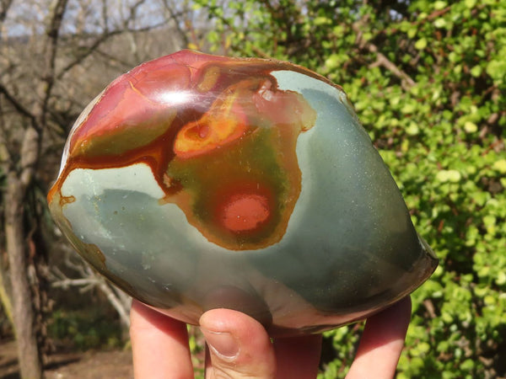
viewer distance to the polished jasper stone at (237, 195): 10.9 in
